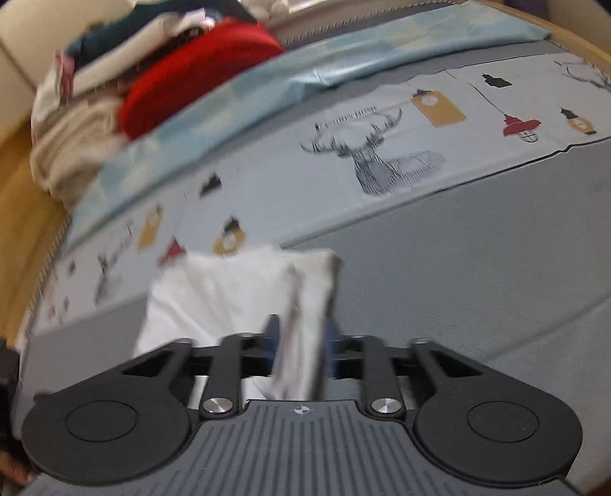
what's the real distance the spot at (522,194) to the spot at (452,270)
[centimeters]

14.6

Along the viewing direction, how far away is the spot at (438,103)? [centimeters]

42.1

Distance from camera to the spot at (452,270): does it exceed 50 cm?

No.

How far does the camera sit from the spot at (415,290)? [centimeters]

26.8

Find the depth of the spot at (105,118). [centimeters]

74.1

How far is the spot at (137,128) from me, looking through this camera? [centimeters]

75.4

